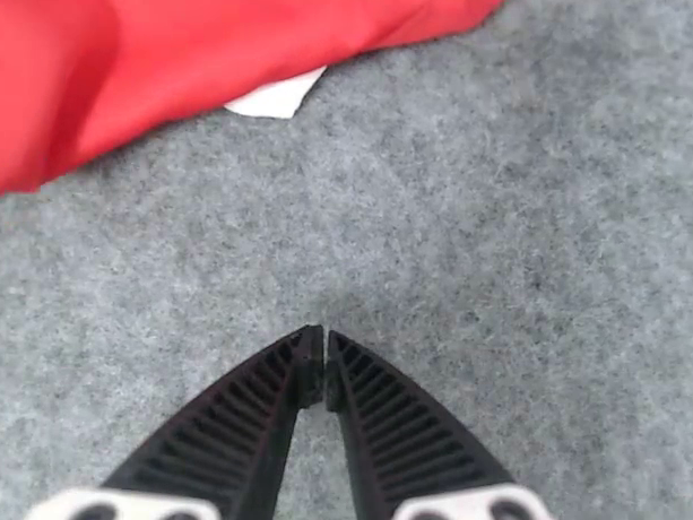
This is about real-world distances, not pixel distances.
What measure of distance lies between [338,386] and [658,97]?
0.400 ft

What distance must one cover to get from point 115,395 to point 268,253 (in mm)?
55

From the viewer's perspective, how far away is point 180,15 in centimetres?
13.6

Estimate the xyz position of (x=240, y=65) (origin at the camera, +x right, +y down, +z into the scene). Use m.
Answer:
(-0.028, -0.051, 0.136)

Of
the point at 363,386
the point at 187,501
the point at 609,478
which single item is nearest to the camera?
the point at 187,501

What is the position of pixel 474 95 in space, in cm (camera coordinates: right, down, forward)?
(3.7, -4.7, 14.6)

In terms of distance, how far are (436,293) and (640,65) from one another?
89 millimetres

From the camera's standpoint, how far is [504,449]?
0.444ft

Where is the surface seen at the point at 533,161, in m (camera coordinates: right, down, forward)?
(0.053, -0.028, 0.143)

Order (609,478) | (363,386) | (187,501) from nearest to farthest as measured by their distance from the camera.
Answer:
(187,501) → (363,386) → (609,478)

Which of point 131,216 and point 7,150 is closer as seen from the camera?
point 7,150

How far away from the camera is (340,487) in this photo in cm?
13.5

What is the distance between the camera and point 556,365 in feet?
0.450

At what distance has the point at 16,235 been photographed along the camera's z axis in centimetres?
14.3

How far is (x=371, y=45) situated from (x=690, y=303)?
0.370ft

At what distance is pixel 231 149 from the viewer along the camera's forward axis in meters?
0.145

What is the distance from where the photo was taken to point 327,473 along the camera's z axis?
0.444 feet

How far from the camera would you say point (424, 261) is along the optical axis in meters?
0.141

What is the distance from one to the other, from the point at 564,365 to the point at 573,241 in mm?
34

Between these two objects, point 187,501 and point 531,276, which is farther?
point 531,276

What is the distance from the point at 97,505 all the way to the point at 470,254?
104 millimetres

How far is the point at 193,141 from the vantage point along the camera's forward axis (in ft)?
0.477
